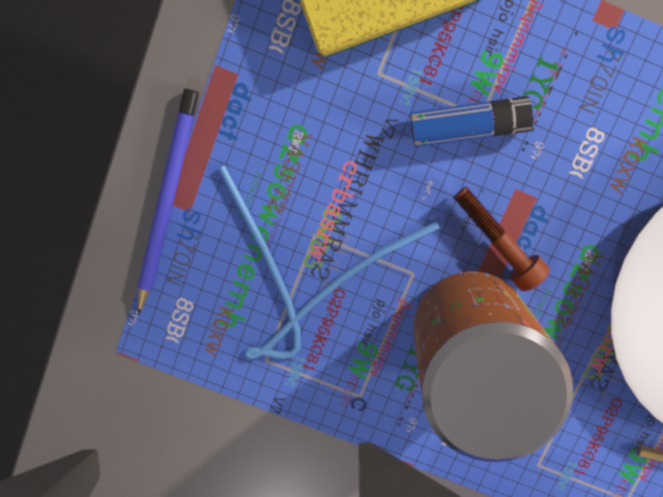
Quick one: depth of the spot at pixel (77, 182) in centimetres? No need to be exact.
113 cm
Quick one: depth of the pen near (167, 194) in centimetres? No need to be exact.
40 cm
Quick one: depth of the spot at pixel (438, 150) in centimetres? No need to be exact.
39 cm
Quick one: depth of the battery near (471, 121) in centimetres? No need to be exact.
37 cm
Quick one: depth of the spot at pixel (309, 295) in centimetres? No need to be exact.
42 cm
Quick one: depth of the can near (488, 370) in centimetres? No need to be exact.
30 cm
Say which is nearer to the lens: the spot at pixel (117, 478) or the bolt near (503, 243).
The bolt near (503, 243)
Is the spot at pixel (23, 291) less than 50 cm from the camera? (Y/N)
N
